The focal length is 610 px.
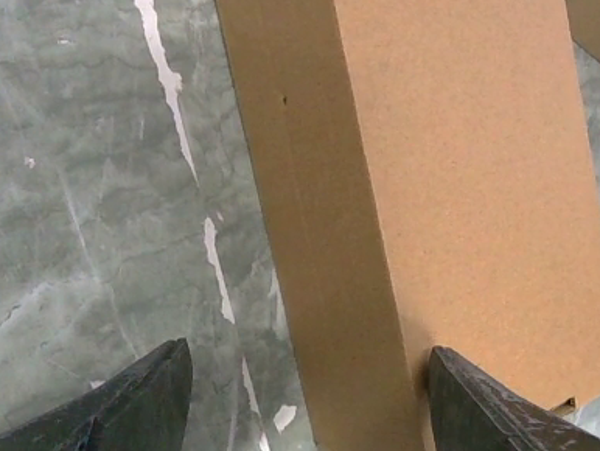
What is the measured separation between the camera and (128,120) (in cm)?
16.5

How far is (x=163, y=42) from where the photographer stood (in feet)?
0.574

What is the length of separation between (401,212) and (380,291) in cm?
2.0

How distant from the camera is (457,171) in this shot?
16.0 cm

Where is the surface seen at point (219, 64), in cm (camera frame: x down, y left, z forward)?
(-4.7, 2.3, 18.5)

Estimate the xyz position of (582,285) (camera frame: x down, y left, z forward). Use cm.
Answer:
(1.8, -8.6, 18.3)

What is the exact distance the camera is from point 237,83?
18.4 centimetres

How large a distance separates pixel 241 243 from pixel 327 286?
32 millimetres

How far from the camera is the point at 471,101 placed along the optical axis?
6.51 inches

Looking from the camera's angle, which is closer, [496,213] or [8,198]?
[8,198]

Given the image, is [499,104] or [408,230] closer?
[408,230]

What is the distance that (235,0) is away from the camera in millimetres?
177

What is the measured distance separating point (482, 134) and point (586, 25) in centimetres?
18.3

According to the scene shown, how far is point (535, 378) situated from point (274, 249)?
3.31 inches

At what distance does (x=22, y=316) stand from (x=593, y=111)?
297 millimetres

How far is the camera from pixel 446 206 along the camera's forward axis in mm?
156

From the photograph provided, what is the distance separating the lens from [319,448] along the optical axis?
0.609 ft

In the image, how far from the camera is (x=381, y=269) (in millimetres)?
145

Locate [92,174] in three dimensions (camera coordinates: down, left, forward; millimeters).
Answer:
(-12, 52, 157)

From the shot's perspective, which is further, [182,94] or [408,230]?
[182,94]

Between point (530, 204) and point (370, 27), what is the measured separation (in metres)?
0.069
